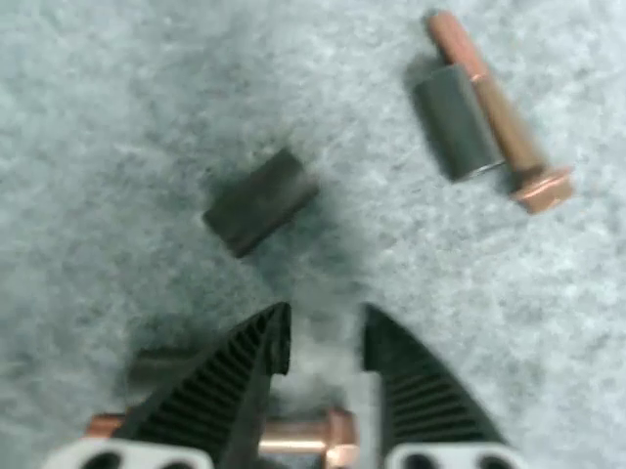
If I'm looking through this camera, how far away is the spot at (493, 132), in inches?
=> About 5.5 inches.
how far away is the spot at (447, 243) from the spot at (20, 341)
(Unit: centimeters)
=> About 13.6 centimeters.
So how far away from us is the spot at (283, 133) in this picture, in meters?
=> About 0.145 meters.
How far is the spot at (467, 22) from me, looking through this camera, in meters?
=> About 0.153 meters.
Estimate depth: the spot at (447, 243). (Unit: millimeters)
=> About 144 millimeters.
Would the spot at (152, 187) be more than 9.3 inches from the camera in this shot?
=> No.
